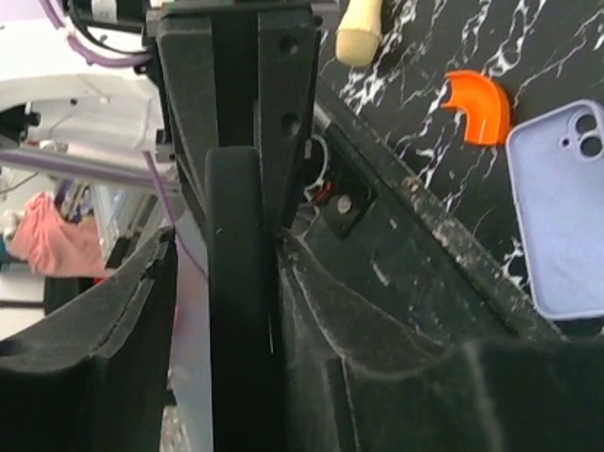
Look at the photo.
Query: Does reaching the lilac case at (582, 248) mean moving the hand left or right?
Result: The answer is right.
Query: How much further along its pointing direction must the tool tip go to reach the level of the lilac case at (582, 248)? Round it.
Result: About 0.13 meters.
